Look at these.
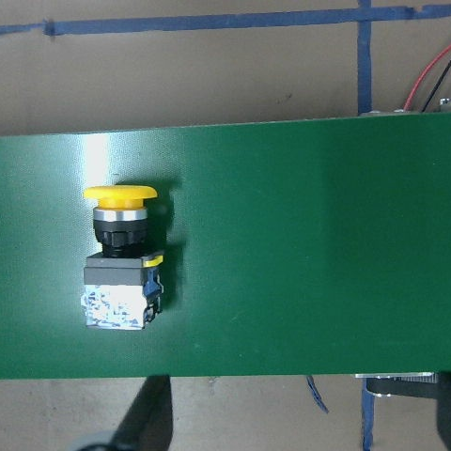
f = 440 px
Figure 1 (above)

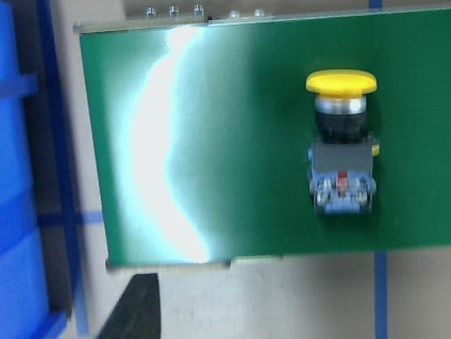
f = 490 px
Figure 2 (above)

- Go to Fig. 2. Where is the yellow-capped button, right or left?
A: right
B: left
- A
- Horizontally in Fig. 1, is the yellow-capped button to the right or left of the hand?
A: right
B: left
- B
